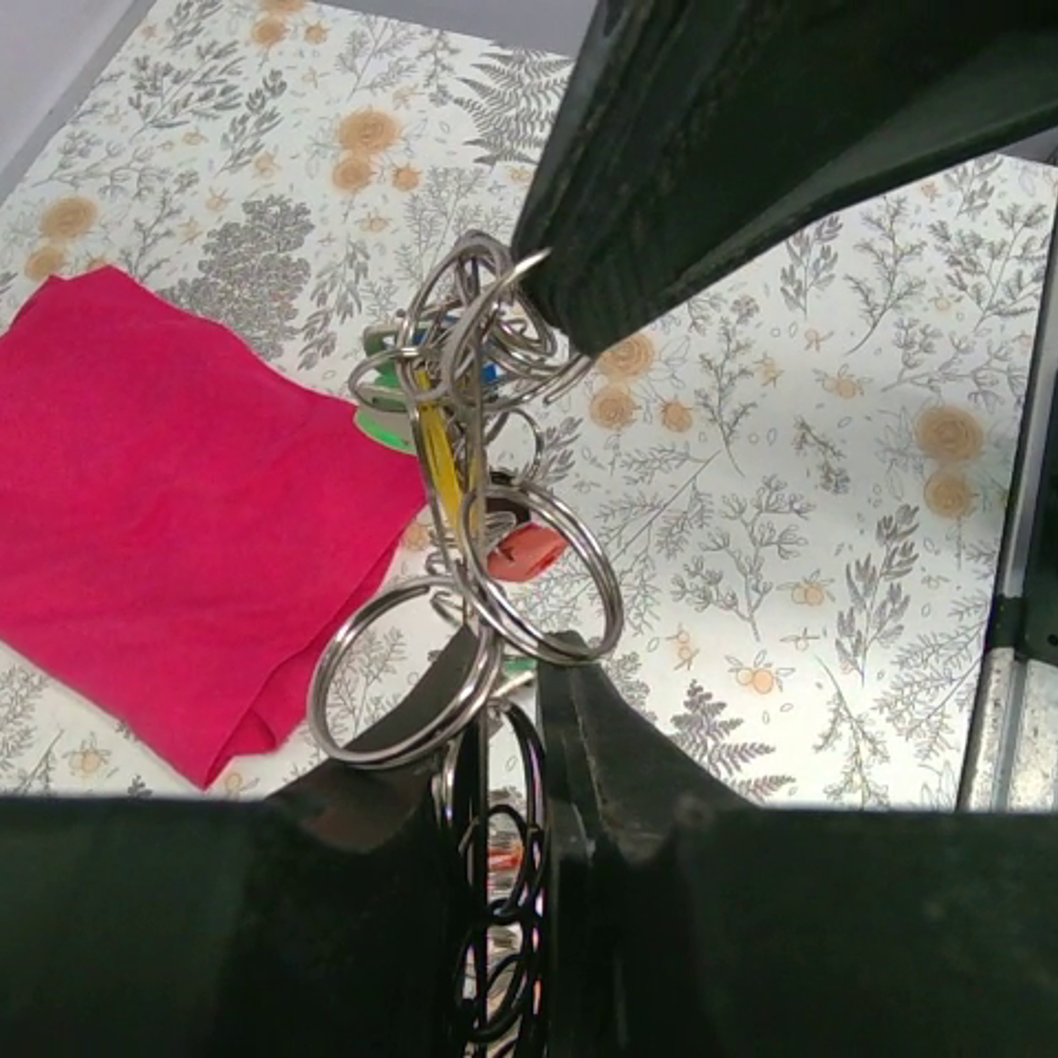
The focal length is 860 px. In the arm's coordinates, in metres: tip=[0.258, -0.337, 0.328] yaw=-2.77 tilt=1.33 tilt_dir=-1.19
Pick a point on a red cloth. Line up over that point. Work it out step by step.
Red cloth: pixel (150, 512)
Spot straight below the gripper: (535, 848)
Offset right in the picture ~ -0.221 m
Offset up in the picture ~ 0.179 m
Picture right, in the arm's axes = (cos(yaw), sin(yaw)) = (cos(-2.77), sin(-2.77)) = (-0.932, -0.363)
Picture up, in the arm's axes = (-sin(yaw), cos(yaw)) = (0.363, -0.932)
Move = offset right * picture right + offset up * picture up = -0.221 * (-0.932, -0.363) + 0.179 * (0.363, -0.932) = (0.271, -0.087) m
Target = tip + move = (0.258, -0.337) + (0.271, -0.087) = (0.529, -0.424) m
Distance to move = sqrt(0.271**2 + (-0.087)**2) = 0.285 m
Lined up before moving (within 0.02 m)? 0.285 >= 0.02, so no
